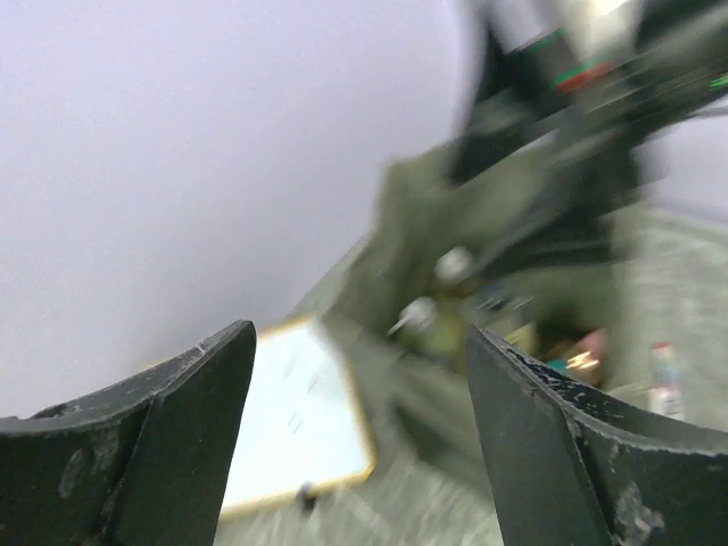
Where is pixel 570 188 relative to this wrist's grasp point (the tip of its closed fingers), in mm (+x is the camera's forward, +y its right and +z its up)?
(22, 79, 53)

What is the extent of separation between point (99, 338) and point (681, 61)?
633 millimetres

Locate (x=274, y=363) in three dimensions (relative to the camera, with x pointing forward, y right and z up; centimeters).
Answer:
(58.1, -11.5, -11.4)

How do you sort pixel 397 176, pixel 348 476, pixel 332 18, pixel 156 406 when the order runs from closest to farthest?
1. pixel 156 406
2. pixel 397 176
3. pixel 348 476
4. pixel 332 18

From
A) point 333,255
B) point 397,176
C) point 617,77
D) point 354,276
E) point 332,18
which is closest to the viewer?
point 617,77

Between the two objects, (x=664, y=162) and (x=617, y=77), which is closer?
(x=617, y=77)

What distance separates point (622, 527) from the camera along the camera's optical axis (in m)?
0.063

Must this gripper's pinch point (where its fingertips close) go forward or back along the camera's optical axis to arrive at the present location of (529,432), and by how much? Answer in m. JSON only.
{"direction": "back", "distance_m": 0.058}

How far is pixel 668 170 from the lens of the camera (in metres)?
0.660

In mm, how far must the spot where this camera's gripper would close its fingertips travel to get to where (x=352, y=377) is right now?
432

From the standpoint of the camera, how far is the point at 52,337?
528mm

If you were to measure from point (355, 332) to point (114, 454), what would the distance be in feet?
0.919

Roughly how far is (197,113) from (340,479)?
48.7cm

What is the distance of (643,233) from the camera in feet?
2.174

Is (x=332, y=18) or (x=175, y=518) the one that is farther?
(x=332, y=18)

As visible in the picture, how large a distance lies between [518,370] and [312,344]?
48.9 cm

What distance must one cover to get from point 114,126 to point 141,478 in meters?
0.516

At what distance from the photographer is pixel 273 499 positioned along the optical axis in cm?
56.5

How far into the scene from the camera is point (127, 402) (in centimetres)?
8.0

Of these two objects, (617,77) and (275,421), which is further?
(275,421)

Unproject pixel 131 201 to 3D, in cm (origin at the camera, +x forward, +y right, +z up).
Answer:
(53.2, -27.8, 8.9)

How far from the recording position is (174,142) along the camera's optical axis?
21.27 inches

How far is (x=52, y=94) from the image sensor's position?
1.447ft

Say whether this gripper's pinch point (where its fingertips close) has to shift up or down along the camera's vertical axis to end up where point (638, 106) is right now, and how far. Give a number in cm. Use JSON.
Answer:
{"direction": "up", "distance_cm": 8.0}

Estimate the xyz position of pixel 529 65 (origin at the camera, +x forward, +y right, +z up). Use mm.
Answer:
(234, 88, 111)

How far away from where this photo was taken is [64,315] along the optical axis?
529 millimetres

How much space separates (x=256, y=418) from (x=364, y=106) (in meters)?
0.506
